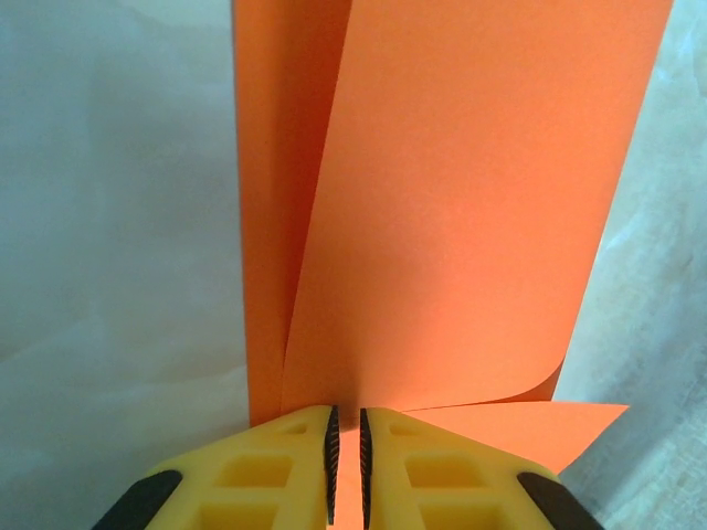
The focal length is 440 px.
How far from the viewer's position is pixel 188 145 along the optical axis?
0.062 metres

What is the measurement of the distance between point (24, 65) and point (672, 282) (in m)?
0.213

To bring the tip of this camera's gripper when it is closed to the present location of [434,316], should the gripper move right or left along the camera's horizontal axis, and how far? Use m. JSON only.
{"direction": "right", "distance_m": 0.020}

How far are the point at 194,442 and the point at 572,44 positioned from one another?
0.114 meters

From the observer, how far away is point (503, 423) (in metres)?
0.138

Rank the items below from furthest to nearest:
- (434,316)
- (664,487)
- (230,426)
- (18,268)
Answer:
(664,487) → (434,316) → (230,426) → (18,268)

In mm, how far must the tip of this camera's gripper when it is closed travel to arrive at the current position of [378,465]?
28

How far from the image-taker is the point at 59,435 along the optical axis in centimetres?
6.5

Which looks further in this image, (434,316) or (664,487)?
(664,487)

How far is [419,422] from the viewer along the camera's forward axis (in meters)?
0.082

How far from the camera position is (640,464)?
0.234 m

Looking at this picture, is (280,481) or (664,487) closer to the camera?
(280,481)

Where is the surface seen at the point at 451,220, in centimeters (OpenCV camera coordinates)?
(2.3, -1.1, 9.4)

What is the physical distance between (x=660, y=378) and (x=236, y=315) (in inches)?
8.56

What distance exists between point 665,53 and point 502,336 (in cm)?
9.0

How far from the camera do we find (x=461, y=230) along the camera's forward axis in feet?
0.319

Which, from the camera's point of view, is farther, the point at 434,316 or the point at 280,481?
the point at 434,316

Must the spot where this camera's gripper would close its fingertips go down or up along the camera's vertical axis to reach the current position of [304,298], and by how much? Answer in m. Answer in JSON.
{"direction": "up", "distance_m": 0.029}

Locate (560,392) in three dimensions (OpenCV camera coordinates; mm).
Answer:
(75, 44, 152)

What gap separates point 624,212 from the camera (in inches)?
5.32

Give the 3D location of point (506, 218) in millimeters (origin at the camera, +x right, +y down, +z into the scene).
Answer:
(38, -12, 104)

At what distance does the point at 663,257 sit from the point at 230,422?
0.166 metres

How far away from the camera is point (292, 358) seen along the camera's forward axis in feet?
0.272

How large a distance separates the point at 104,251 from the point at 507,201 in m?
0.084

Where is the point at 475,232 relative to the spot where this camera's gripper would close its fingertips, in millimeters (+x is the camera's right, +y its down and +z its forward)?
(29, -43, 6)

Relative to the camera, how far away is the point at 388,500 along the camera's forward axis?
0.190 ft

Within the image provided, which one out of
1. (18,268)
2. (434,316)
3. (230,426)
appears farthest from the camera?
(434,316)
